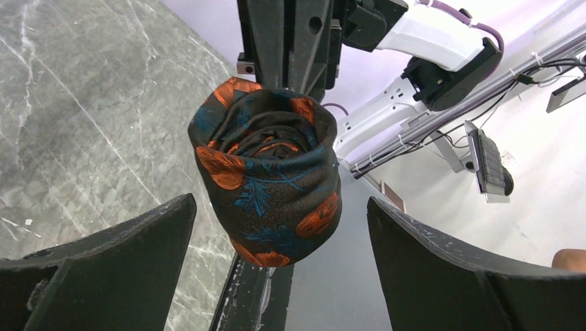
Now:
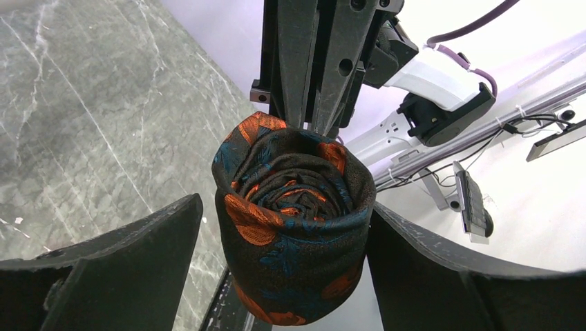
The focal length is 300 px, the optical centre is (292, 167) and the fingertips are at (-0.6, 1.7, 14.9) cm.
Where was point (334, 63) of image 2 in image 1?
[304, 23]
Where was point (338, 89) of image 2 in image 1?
[310, 48]
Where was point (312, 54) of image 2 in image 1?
[282, 18]
